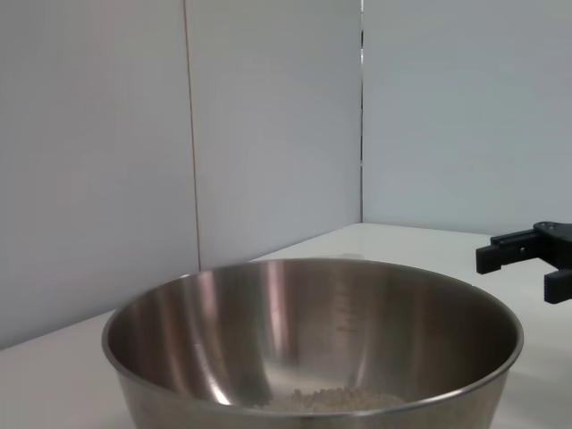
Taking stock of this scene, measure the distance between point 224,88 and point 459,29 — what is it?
1.257 ft

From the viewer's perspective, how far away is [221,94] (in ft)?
2.206

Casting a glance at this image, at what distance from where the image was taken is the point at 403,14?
86.9 centimetres

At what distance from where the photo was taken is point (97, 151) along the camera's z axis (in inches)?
21.49

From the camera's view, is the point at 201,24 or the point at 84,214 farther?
the point at 201,24

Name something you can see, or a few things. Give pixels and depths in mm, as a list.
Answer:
- bowl (268, 331): 399 mm

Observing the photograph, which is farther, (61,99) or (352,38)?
(352,38)

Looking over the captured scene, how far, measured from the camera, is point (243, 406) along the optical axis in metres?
0.373

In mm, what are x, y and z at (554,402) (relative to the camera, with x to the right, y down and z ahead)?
(182, 124, 364)

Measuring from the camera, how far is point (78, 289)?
0.548 metres

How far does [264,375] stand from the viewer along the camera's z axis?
0.390 m

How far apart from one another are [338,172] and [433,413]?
70.4 centimetres

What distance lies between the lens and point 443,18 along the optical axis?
82.9 cm

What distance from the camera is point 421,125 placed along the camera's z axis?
881 mm

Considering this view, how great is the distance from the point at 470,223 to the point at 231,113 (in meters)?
0.421

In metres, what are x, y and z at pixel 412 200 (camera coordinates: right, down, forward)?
(0.222, -0.027, 0.914)

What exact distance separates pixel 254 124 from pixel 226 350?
40.7cm

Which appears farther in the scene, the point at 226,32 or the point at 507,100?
the point at 507,100
